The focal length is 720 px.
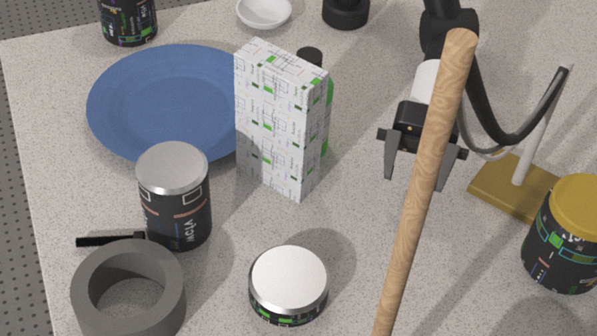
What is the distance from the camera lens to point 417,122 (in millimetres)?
774

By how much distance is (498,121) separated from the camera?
0.957 metres

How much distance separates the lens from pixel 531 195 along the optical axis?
2.800 ft

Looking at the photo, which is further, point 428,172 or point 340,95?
point 340,95

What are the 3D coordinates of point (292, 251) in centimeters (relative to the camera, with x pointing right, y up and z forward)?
(-0.6, -8.9, 75.9)

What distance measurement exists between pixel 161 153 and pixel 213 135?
172 mm

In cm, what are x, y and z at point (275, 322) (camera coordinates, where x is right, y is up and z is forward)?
(-2.3, -15.7, 72.9)

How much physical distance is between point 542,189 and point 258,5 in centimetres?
50.3

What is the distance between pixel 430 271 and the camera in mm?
793

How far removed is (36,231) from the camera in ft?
2.634

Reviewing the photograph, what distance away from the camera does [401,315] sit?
75.4 cm

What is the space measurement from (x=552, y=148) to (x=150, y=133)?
51.6 centimetres

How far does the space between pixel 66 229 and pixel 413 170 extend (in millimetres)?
507

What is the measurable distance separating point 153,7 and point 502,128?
0.506 metres

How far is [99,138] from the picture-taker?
872mm

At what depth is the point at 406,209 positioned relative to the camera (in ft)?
1.484

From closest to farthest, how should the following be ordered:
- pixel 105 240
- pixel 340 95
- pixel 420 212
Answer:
pixel 420 212, pixel 105 240, pixel 340 95

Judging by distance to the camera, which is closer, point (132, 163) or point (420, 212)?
point (420, 212)

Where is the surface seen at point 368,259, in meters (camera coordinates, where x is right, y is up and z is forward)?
(0.078, -0.102, 0.799)

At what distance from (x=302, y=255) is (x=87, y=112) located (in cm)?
34.7

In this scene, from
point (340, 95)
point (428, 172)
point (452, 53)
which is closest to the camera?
point (452, 53)

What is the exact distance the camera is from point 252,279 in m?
0.734

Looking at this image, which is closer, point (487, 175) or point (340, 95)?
point (487, 175)
